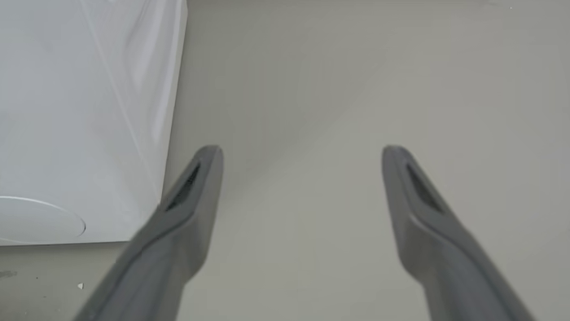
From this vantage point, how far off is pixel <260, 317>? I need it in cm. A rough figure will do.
approx. 45cm

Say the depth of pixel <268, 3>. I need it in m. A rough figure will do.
approx. 0.80m

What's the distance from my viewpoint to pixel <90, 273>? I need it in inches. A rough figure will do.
approx. 19in

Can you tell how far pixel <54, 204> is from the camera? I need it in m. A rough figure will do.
approx. 0.39m

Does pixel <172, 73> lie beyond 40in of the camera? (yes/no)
no

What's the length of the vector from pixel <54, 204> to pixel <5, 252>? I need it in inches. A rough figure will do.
approx. 6in

